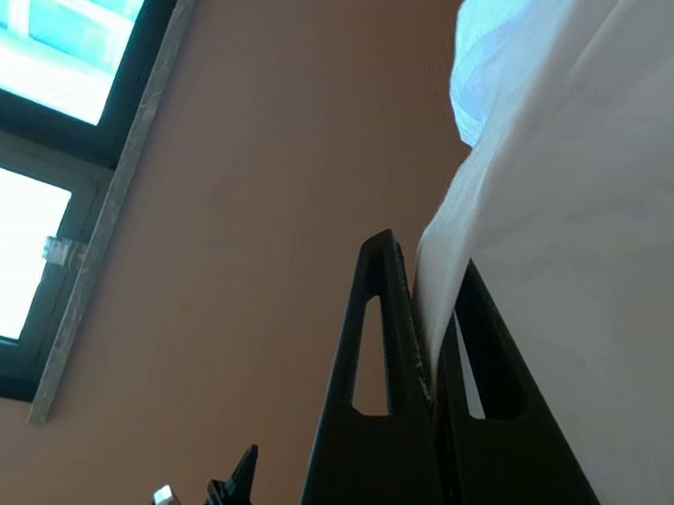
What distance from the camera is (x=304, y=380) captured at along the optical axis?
1542 millimetres

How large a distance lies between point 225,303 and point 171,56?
62.9 cm

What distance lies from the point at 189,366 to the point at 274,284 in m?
0.30

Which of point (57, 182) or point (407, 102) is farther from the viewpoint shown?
point (407, 102)

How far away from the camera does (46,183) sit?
4.499 feet

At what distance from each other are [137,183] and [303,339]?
1.908 feet

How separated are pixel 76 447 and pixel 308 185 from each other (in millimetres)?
866

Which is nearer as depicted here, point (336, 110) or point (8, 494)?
point (8, 494)

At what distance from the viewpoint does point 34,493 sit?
131.6 centimetres

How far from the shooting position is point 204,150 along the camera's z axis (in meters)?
1.47

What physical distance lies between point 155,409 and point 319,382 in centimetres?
42.4

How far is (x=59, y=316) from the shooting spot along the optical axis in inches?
53.54

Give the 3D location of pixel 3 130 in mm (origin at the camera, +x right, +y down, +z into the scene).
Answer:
(-764, -280, 1340)

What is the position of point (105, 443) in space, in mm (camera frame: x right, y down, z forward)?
(-555, 459, 1370)

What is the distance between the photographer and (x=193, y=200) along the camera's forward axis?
1454mm

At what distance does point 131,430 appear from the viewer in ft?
4.55

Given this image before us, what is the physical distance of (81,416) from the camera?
4.439 feet

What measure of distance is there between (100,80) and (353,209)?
2.350 ft

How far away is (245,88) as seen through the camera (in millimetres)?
1505

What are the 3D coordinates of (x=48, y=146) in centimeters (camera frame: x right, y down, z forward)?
(-67.8, -24.8, 137.2)
